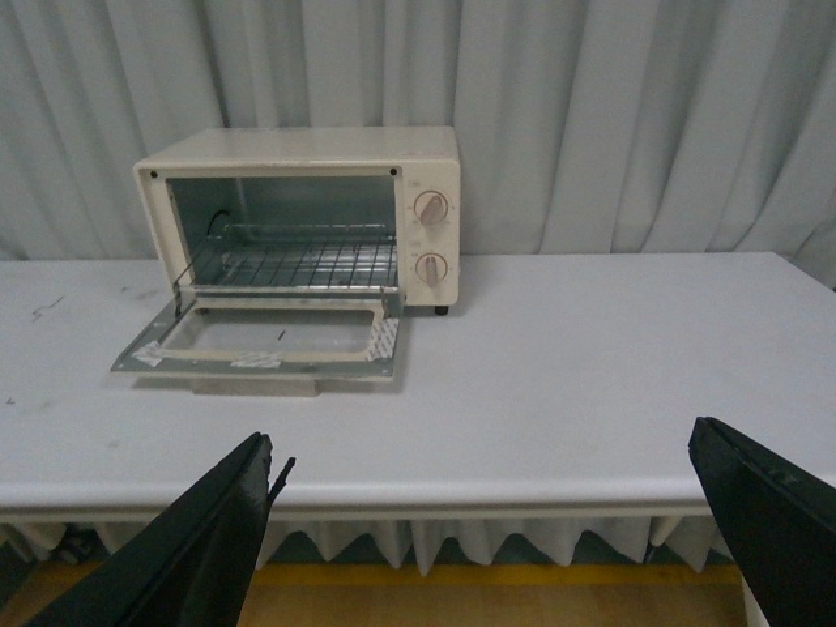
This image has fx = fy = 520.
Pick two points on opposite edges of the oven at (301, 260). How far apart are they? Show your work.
Physical size ≈ 34.6 cm
Edge pixels: (161, 260), (457, 260)
Apparent size = 457 - 161 = 296 px
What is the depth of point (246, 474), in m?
0.088
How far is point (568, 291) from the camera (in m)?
0.755
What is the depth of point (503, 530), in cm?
94.0
